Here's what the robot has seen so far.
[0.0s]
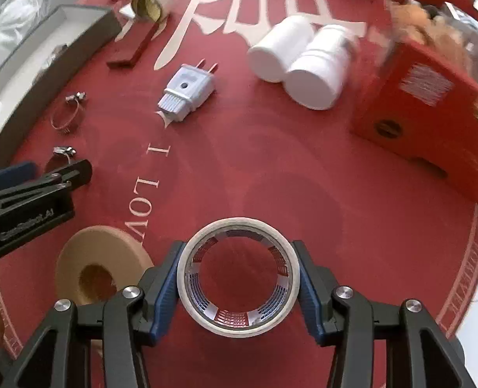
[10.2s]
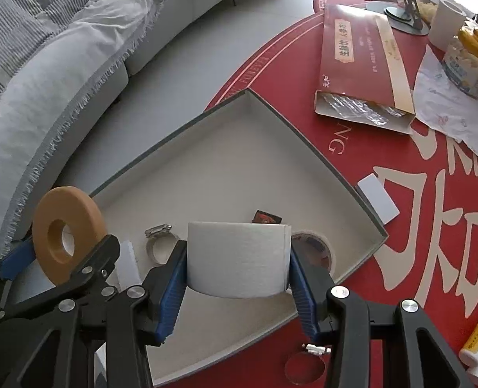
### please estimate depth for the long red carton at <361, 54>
261 mm

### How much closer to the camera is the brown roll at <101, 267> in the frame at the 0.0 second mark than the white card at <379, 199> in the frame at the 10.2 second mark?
69 mm

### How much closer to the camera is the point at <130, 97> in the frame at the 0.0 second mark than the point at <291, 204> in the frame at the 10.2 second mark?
39 mm

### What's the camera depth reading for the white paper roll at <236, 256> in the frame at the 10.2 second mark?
92 mm

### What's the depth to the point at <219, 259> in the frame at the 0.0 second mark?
144 mm

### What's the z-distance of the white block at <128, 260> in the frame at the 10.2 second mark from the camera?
218 mm

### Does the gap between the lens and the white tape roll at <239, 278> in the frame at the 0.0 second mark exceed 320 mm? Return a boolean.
false

